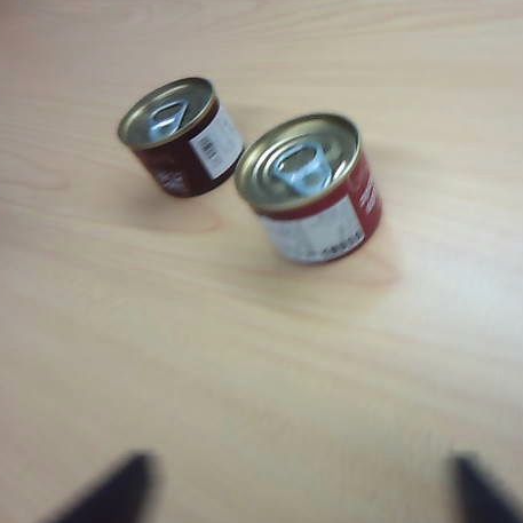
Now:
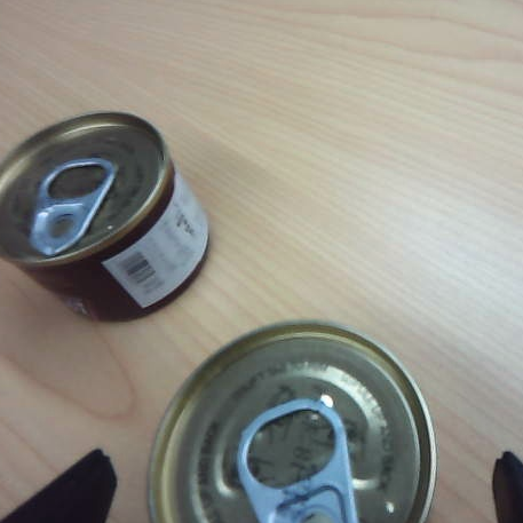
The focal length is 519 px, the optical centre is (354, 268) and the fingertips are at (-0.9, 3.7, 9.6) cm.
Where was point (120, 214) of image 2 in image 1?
[194, 116]
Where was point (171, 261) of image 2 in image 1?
[224, 147]
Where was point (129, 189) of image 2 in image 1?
[195, 107]
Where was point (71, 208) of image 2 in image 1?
[168, 122]
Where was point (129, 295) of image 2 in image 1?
[205, 168]
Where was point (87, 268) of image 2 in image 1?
[182, 147]
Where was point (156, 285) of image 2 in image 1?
[218, 162]
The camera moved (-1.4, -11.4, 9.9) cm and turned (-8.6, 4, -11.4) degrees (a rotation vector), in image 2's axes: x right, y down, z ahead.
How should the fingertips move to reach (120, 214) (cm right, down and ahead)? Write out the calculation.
In image 1: (194, 116)
Lens distortion: small
With the camera's turn undone = (194, 116) rotated by (8.6, -4, 11.4) degrees = (187, -13)
Shift in y = -13 − 214 = -227 px
Pixels from centre = -13 − 268 = -281 px
Depth = (focal length × move down − pixels from centre × move ahead) ÷ shift = (519 × (-11.4) − (-281) × 9.9) ÷ (-227) = (-5916.6 − (-2781.9)) ÷ (-227) = -3134.7 ÷ (-227) = 13.8 cm
Right of the camera = (x − centre x) × depth ÷ focal length = (120 − 354) × 13.8 ÷ 519 = -6.2 cm
Down from the camera = (y − centre y) × depth ÷ focal length = (214 − 268) × 13.8 ÷ 519 = -1.4 cm
Offset = (right, down, depth) − fingertips = (-6.2, -1.4, 13.8) − (-0.9, 3.7, 9.6) = (-5.3, -5.1, 4.2) cm
If I closed now, would that point be between the fingertips? no
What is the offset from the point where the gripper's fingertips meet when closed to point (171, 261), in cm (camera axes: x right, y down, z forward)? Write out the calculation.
In image 1: (224, 147)
Lens distortion: small
With the camera's turn undone = (224, 147) rotated by (8.6, -4, 11.4) degrees = (214, 29)
Shift in y = 29 − 261 = -232 px
Pixels from centre = 29 − 268 = -239 px
Depth = (focal length × move down − pixels from centre × move ahead) ÷ shift = (519 × (-11.4) − (-239) × 9.9) ÷ (-232) = (-5916.6 − (-2366.1)) ÷ (-232) = -3550.5 ÷ (-232) = 15.3 cm
Right of the camera = (x − centre x) × depth ÷ focal length = (171 − 354) × 15.3 ÷ 519 = -5.4 cm
Down from the camera = (y − centre y) × depth ÷ focal length = (261 − 268) × 15.3 ÷ 519 = -0.2 cm
Offset = (right, down, depth) − fingertips = (-5.4, -0.2, 15.3) − (-0.9, 3.7, 9.6) = (-4.5, -3.9, 5.7) cm
If I closed now, would that point be between the fingertips? no
